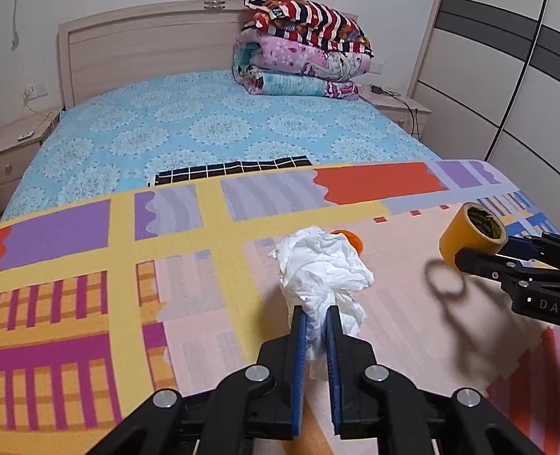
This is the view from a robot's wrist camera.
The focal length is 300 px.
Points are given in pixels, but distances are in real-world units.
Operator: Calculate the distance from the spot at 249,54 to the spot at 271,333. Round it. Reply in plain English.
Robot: The 3D distance between the spot at 249,54 and the spot at 271,333 comes to 5 feet.
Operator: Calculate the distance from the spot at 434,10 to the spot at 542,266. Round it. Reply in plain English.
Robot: The 3D distance between the spot at 434,10 and the spot at 542,266 comes to 7 feet.
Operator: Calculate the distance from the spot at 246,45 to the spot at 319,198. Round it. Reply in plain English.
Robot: The 3D distance between the spot at 246,45 and the spot at 319,198 comes to 5 feet.
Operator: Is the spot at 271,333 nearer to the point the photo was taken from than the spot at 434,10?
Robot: yes
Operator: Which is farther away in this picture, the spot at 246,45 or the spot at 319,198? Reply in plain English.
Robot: Measured from the camera, the farther of the spot at 246,45 and the spot at 319,198 is the spot at 246,45.
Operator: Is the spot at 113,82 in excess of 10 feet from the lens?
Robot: no
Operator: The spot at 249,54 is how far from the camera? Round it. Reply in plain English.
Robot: In camera coordinates, the spot at 249,54 has a depth of 5 feet.
